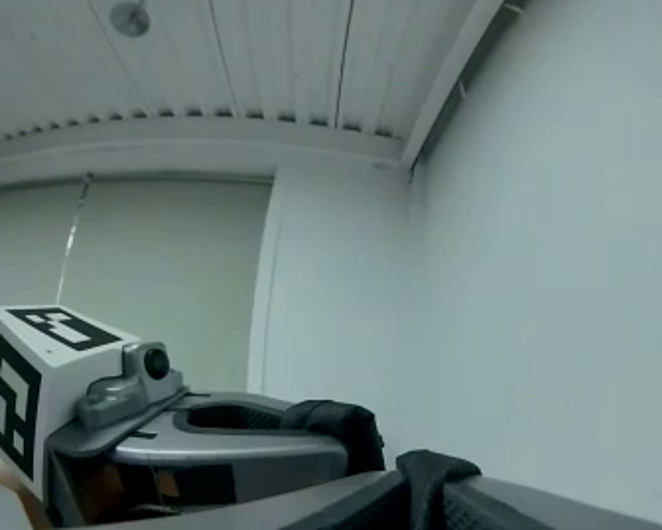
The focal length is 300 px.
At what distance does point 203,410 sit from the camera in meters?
0.170

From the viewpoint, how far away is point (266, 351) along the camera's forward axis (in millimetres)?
2121

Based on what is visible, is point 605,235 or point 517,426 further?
point 517,426

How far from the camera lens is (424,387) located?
1.596 metres

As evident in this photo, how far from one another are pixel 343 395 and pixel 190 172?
236.6 cm

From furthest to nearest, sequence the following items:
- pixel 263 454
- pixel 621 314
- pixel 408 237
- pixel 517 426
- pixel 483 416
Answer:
1. pixel 408 237
2. pixel 483 416
3. pixel 517 426
4. pixel 621 314
5. pixel 263 454

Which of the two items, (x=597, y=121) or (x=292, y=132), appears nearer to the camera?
(x=597, y=121)

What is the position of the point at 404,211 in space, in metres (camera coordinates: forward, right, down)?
(2.423, 0.587, -0.448)

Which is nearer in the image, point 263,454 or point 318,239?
point 263,454

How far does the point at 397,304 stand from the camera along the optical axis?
7.166 ft

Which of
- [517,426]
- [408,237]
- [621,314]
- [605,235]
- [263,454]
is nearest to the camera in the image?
[263,454]

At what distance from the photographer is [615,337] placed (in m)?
0.473

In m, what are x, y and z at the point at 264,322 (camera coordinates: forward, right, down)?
(2.182, -0.483, 0.399)

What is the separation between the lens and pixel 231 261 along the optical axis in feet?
8.336

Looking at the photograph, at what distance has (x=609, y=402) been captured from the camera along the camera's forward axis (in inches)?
17.35

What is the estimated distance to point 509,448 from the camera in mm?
759

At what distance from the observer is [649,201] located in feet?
1.435

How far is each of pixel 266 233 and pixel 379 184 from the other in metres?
0.986

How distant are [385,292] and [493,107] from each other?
141.8 centimetres

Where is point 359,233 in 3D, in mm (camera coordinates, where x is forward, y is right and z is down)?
(2367, 216, -248)

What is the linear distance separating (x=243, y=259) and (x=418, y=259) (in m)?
1.412

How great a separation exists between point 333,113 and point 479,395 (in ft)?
7.478

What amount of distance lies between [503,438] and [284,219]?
2.092 metres
